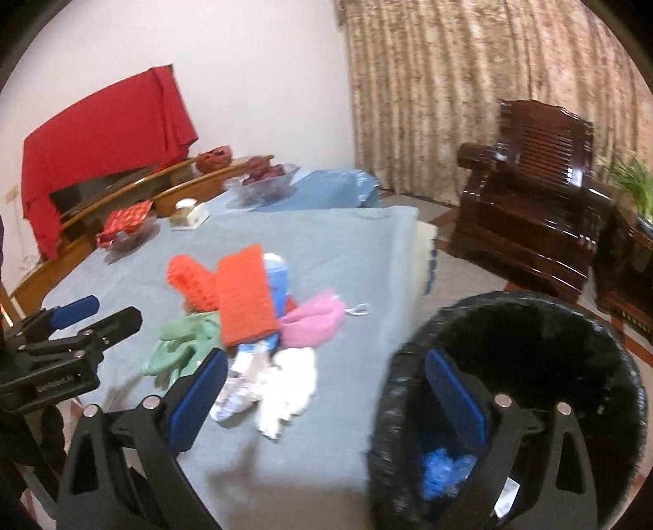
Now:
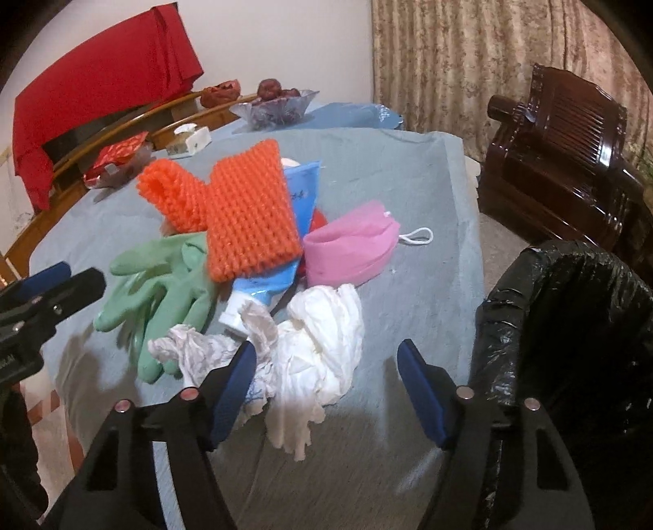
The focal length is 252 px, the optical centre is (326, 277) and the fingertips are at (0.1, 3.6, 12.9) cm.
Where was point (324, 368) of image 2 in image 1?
[292, 394]
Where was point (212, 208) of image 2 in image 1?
[221, 297]
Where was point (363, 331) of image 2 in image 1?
[316, 374]
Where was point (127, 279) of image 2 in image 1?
[165, 342]
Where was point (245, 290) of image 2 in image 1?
[246, 351]
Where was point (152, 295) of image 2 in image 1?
[184, 353]
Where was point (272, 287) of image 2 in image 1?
[263, 349]
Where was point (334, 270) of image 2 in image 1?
[299, 338]
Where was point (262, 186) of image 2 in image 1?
[252, 282]
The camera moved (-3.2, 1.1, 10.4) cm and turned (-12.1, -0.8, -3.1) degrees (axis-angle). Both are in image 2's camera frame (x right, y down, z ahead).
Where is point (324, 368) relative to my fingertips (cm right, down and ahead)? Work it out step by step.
Same point in image 1: (292, 394)
Lens distortion: too large to triangulate
Depth ≈ 11.8 cm
Right of the camera ≈ -0.1 cm
Down from the camera ≈ 4.5 cm
Offset = (right, down, depth) - fingertips = (-0.1, 4.5, 11.8) - (0.1, 3.6, 12.9) = (-0.2, 0.9, -1.1) cm
If I closed now, would that point be between the fingertips? yes
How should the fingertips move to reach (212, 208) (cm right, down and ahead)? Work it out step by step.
Same point in image 1: (221, 297)
Lens distortion: too large to triangulate
Depth ≈ 17.5 cm
Right of the camera ≈ -8.8 cm
Down from the camera ≈ -5.3 cm
Offset = (right, down, depth) - fingertips = (-8.8, -5.3, 17.5) - (0.1, 3.6, 12.9) = (-8.9, -8.9, 4.6) cm
If I closed now, would that point be between the fingertips? no
